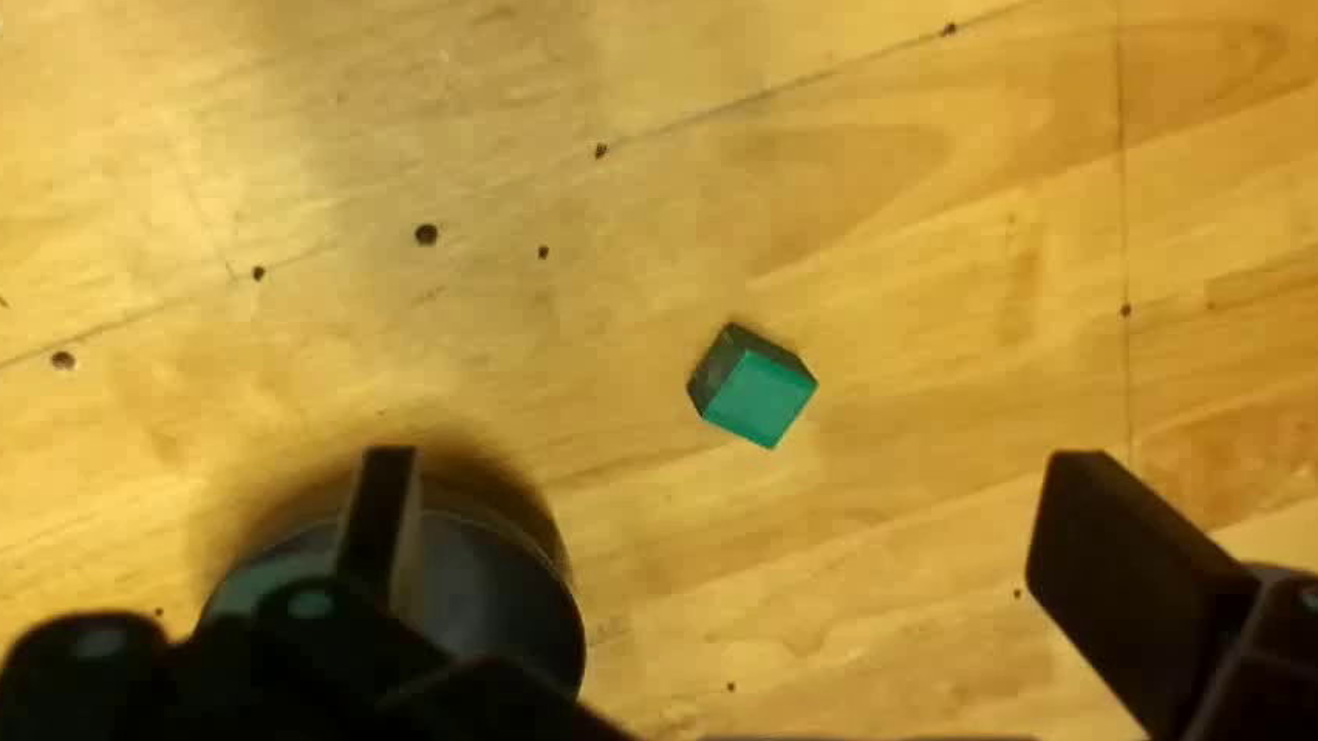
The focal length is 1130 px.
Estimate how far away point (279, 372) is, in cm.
50.7
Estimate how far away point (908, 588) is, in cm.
60.6
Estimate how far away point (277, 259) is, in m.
0.482
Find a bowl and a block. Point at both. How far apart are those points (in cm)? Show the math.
Bowl: pixel (498, 597), depth ≈ 50.4 cm
Block: pixel (755, 396), depth ≈ 50.7 cm
Offset across the image ≈ 14.5 cm
Depth offset = 50.7 - 50.4 = 0.3 cm
Straight-line distance = √(offset across the image² + depth offset²) = √(14.5² + 0.3²) = 14.5 cm
